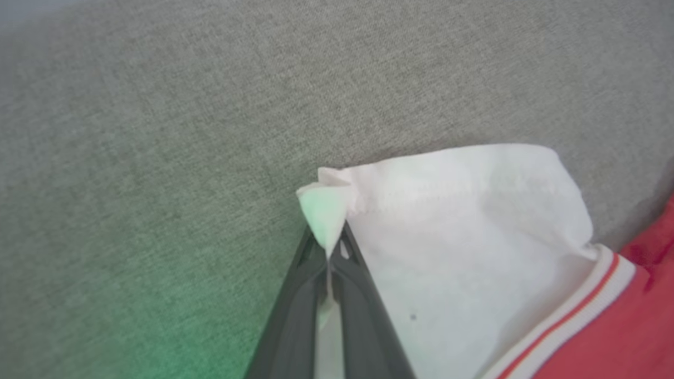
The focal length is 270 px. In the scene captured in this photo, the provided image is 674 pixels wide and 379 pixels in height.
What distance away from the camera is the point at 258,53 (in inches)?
4.15

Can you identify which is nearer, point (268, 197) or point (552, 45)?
point (268, 197)

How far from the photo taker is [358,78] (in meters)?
0.11

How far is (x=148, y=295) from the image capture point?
0.09 meters

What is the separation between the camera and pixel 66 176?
89mm

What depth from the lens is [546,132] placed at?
0.13 m

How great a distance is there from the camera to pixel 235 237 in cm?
10.0

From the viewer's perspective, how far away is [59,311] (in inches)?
3.41

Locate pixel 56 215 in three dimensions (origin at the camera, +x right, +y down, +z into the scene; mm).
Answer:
(-96, 9, 88)

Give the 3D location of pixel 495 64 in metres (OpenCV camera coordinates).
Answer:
(0.077, -0.060, 0.128)

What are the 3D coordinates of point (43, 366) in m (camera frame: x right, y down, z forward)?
(-0.098, 0.060, 0.085)

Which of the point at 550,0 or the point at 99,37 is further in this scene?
the point at 550,0

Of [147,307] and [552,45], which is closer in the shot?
[147,307]

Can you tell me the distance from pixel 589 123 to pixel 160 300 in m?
0.21

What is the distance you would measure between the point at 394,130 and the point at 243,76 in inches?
2.56

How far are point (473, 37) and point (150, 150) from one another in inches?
5.89

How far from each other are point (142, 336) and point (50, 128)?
80mm

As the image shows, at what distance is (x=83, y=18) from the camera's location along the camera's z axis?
0.312ft

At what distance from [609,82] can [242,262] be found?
0.21m

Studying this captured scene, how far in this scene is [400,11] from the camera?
120 mm

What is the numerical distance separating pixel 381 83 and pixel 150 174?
0.10 meters
